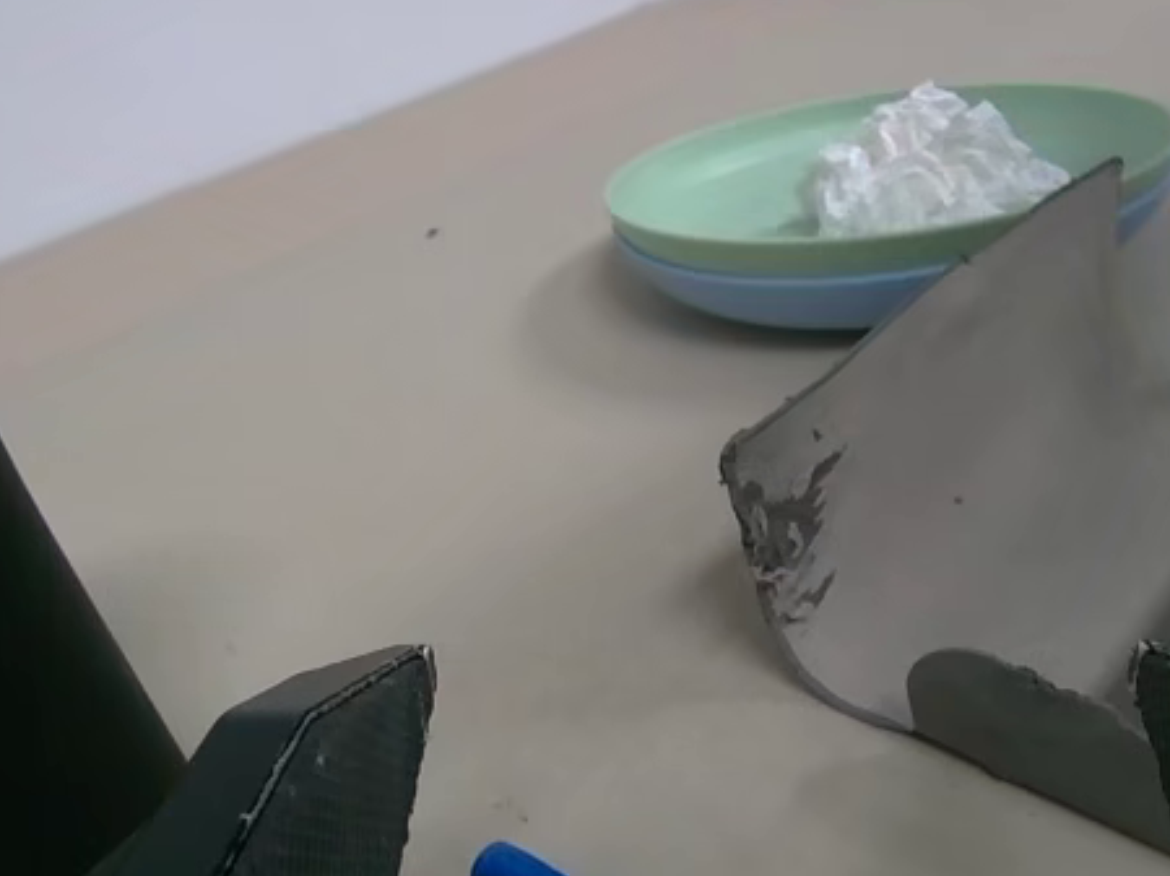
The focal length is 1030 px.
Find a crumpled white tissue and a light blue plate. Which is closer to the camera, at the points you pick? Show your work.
Crumpled white tissue: pixel (929, 149), depth ~ 30.2 cm
Light blue plate: pixel (838, 287), depth ~ 27.1 cm
Depths: 27.1 < 30.2
Closer to the camera: light blue plate
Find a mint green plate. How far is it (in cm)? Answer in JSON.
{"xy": [734, 183], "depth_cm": 39.3}
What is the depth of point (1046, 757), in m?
0.142
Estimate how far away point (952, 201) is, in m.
0.292
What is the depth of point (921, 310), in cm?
18.2
